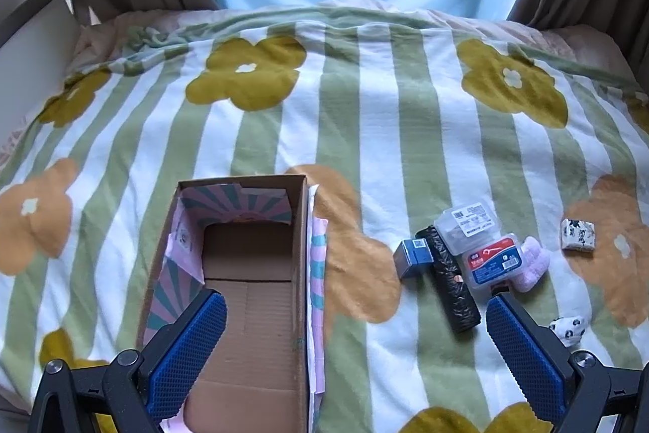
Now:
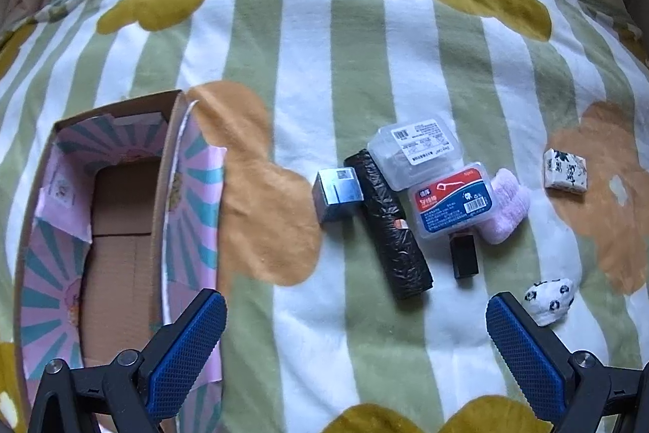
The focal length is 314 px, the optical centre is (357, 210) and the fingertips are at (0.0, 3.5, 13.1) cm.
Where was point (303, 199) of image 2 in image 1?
[387, 261]
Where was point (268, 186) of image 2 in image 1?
[360, 251]
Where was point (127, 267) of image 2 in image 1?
[239, 305]
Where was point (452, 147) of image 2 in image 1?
[493, 223]
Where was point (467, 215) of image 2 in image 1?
[504, 271]
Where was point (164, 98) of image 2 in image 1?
[290, 180]
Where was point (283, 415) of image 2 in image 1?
[371, 418]
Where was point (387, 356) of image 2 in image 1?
[448, 374]
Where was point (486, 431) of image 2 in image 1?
[522, 429]
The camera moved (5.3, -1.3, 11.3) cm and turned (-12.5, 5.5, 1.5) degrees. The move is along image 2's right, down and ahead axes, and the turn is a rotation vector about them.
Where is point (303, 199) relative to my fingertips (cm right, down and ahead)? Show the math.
Same point in image 1: (387, 261)
Lens distortion: small
With the camera's turn undone = (387, 261) rotated by (12.5, -5.5, -1.5) degrees = (357, 192)
Parallax in x = 357 - 303 = 54 px
Pixels from centre = 357 - 357 = 0 px
Depth = (focal length * move right - pixels from centre * move ahead) / parallax = (314 * 5.3 - 0 * 11.3) / 54 = (1664.2 - 0) / 54 = 1664.2 / 54 = 30.8 cm
Right of the camera = (x - centre x) * depth / focal length = (303 - 357) * 30.8 / 314 = -5.3 cm
Down from the camera = (y - centre y) * depth / focal length = (199 - 210) * 30.8 / 314 = -1.1 cm
Offset = (right, down, depth) - fingertips = (-5.3, -1.1, 30.8) - (0.0, 3.5, 13.1) = (-5.3, -4.6, 17.7) cm
If I closed now, would that point be between the fingertips? no
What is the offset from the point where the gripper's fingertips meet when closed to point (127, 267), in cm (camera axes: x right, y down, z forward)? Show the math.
Same point in image 1: (239, 305)
Lens distortion: too large to triangulate
Depth by eye ~ 25.1 cm
Right of the camera ~ -23.3 cm
Down from the camera ~ 5.8 cm
Offset = (right, down, depth) - fingertips = (-23.3, 5.8, 25.1) - (0.0, 3.5, 13.1) = (-23.3, 2.3, 12.0) cm
If I closed now, would that point be between the fingertips? no
